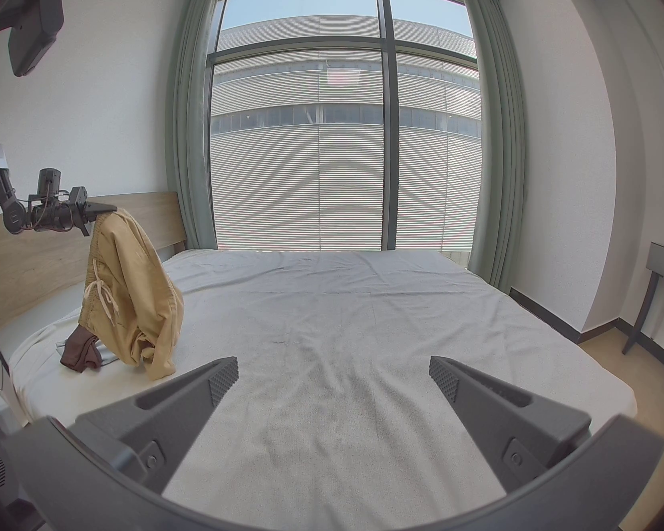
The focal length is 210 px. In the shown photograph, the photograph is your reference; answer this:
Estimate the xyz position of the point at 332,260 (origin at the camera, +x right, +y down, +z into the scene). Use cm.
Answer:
(0.1, -2.9, 123.8)

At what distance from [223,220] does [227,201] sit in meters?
0.161

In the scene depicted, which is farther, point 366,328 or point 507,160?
point 507,160

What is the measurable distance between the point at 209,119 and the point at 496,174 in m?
2.272

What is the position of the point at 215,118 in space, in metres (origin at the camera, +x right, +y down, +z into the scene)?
(-0.954, -1.182, 1.303)

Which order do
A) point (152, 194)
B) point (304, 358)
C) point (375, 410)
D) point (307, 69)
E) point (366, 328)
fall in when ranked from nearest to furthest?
point (375, 410)
point (304, 358)
point (366, 328)
point (152, 194)
point (307, 69)

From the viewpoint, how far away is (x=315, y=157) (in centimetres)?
140.9

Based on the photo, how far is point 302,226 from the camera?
1549mm

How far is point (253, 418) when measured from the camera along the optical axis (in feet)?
1.087

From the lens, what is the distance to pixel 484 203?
4.159 feet

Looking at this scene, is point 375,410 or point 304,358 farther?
point 304,358

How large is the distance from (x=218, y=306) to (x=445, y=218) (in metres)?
1.571

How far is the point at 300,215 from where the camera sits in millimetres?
1527

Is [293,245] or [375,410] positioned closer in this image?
[375,410]

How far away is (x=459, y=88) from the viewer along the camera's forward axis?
3.735 ft

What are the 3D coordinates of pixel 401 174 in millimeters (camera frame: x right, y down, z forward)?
(498, -652, 1358)

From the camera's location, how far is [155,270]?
375mm

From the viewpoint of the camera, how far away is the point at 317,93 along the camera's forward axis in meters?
1.263

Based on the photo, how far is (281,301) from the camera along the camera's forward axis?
0.769 metres

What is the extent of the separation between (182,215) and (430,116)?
204.6 centimetres

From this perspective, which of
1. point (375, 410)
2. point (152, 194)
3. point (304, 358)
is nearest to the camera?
point (375, 410)

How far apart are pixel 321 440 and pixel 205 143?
1.852 m

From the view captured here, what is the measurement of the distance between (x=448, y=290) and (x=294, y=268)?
30.55 inches
